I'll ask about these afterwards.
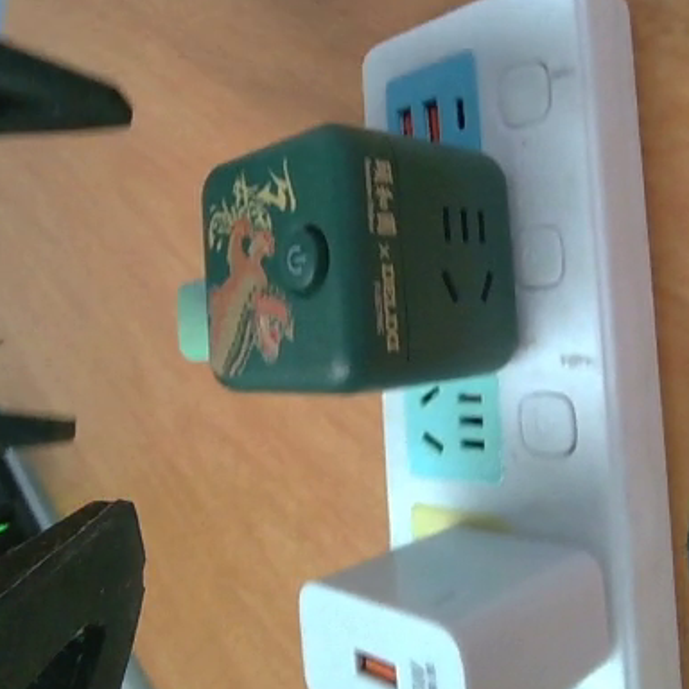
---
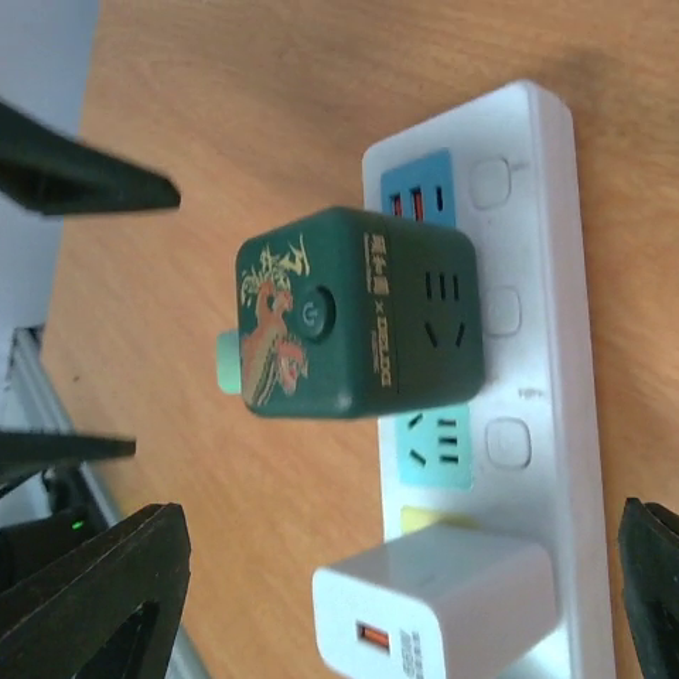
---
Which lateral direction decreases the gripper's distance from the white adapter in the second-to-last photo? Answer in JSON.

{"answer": "right"}

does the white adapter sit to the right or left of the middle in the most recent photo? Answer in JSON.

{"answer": "right"}

